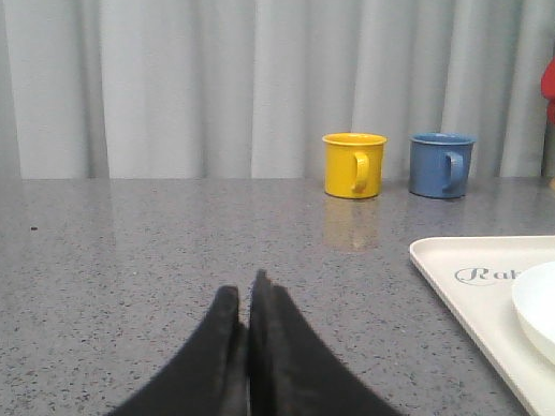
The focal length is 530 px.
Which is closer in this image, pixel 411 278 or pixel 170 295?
pixel 170 295

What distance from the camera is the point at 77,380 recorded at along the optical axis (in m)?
0.28

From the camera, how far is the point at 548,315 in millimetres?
343

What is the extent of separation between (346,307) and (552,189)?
0.44 metres

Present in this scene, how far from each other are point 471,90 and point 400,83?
92 millimetres

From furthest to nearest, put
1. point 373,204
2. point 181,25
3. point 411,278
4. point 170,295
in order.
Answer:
point 181,25, point 373,204, point 411,278, point 170,295

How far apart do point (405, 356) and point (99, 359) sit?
6.90 inches

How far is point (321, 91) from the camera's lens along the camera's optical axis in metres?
0.71

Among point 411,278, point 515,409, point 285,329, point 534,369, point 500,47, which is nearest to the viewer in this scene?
point 285,329

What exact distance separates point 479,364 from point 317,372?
0.26 meters

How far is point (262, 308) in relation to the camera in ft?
0.36

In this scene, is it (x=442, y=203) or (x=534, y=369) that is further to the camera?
(x=442, y=203)

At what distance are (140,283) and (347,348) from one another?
0.560ft

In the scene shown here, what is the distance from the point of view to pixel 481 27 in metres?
0.68

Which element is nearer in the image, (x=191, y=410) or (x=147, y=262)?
(x=191, y=410)

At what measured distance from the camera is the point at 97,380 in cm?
28.0

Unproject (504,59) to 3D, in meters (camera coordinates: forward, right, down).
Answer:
(0.714, 0.299, -0.197)

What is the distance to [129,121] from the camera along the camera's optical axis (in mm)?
697

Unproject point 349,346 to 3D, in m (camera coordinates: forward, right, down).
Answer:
(0.317, 0.043, 0.083)

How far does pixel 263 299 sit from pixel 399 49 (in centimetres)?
63.9

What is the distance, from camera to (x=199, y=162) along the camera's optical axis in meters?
0.72

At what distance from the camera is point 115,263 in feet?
1.44

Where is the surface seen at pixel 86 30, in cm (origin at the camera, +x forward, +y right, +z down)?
(67.5, -24.8, -23.0)
